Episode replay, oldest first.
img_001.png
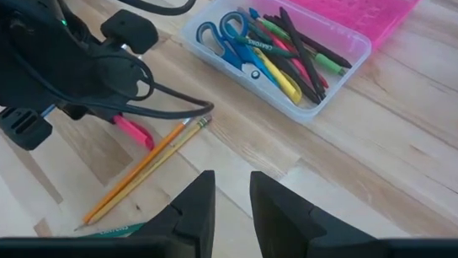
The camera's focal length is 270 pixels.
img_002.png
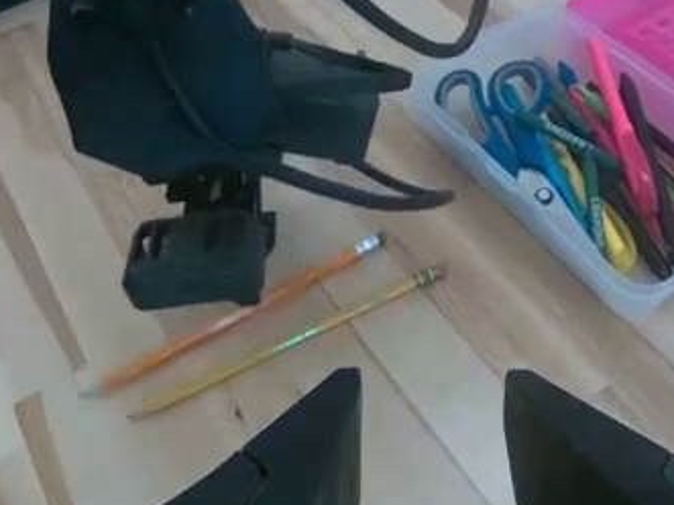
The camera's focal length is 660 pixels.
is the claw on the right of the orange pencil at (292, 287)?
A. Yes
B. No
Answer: A.
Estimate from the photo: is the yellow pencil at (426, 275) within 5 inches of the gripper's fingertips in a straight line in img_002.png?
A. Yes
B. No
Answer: B.
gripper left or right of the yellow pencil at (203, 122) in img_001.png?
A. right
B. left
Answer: A.
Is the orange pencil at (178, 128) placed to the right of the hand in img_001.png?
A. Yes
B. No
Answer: B.
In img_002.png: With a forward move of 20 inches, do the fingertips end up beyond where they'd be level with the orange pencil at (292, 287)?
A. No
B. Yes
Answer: B.
